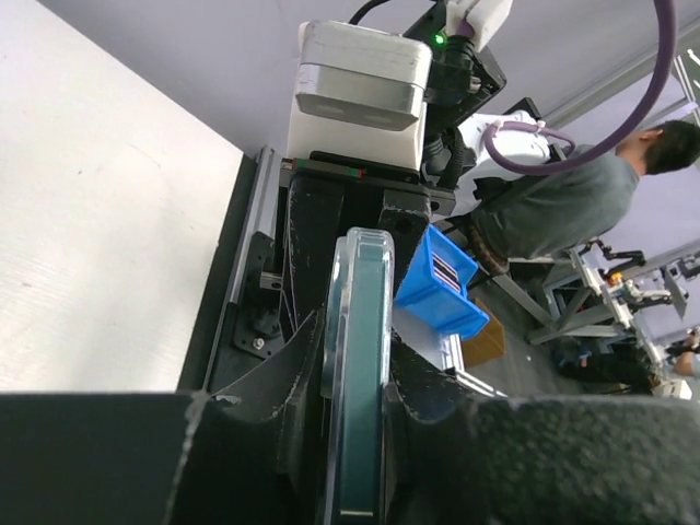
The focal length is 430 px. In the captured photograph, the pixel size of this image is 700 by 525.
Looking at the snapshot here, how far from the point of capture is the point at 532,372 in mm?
3567

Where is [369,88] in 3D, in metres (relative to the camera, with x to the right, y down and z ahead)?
(0.006, -0.060, 0.141)

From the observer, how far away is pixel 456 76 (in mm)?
214

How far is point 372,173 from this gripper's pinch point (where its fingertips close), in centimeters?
7.5

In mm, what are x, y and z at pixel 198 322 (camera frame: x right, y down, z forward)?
(-188, 64, 523)

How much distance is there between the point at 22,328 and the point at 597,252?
122.26 inches

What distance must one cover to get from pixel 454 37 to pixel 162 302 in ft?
1.384

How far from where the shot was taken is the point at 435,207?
0.717ft

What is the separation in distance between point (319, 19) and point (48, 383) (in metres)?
0.568

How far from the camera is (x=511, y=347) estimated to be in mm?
3471

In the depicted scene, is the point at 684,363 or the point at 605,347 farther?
the point at 605,347

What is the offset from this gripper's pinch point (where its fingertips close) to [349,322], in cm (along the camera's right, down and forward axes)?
(0.1, -0.6, -5.9)

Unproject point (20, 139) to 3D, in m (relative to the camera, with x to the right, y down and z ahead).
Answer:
(-0.357, -0.139, 0.456)

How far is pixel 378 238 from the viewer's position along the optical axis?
10.2 centimetres

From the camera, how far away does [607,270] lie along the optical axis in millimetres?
2765

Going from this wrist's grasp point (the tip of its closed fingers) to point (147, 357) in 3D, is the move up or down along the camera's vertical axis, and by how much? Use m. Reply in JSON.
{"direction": "down", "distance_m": 0.076}

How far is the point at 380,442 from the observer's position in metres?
0.081

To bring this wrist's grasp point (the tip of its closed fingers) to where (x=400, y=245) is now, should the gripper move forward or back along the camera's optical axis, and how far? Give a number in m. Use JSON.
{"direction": "forward", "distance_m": 0.039}

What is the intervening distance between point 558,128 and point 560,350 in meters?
3.916

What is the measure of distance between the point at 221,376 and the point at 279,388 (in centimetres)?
45.7

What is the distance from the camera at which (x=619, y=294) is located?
2983 mm

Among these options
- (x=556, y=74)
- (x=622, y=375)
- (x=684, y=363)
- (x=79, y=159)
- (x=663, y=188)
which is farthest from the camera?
(x=622, y=375)

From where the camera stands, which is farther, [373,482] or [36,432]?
[373,482]

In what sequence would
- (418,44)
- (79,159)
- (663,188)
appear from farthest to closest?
(663,188) > (79,159) > (418,44)

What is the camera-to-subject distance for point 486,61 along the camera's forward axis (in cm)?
22.2

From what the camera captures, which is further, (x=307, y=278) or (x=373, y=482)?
(x=307, y=278)

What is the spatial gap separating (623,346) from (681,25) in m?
3.955
